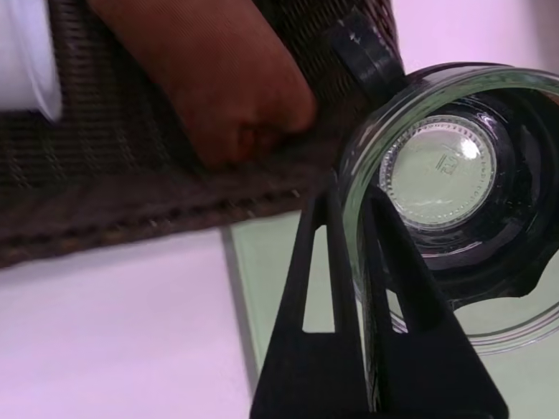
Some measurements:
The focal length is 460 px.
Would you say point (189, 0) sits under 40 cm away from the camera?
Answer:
Yes
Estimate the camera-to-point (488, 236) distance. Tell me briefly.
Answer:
Estimated at 18.6 cm.
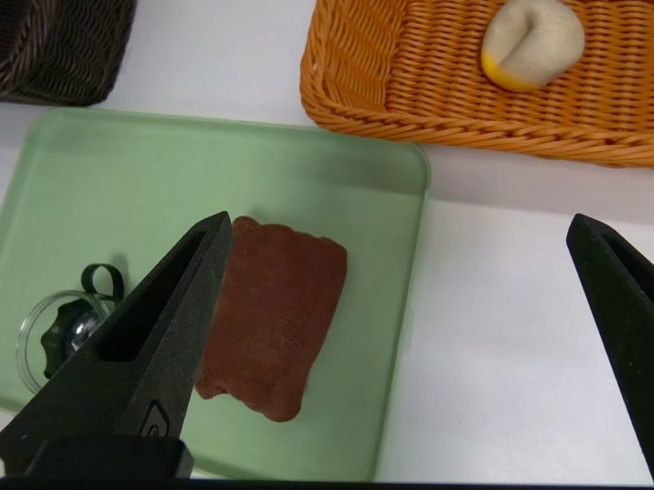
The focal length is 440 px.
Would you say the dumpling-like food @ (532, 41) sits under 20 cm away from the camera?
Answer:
No
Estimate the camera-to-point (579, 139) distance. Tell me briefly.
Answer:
Estimated at 22.2 cm.
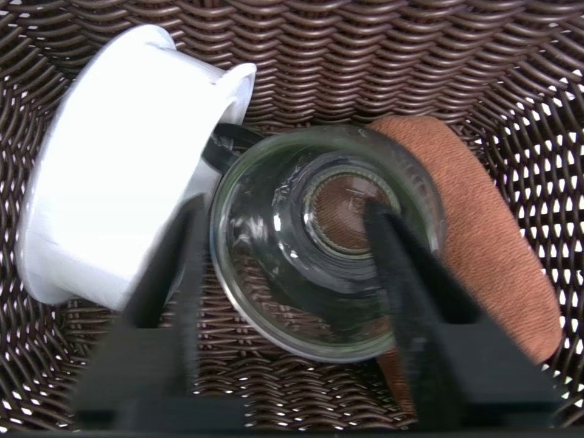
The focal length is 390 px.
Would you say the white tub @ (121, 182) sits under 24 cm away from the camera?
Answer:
Yes
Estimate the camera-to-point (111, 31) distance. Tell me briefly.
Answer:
Estimated at 14.7 cm.
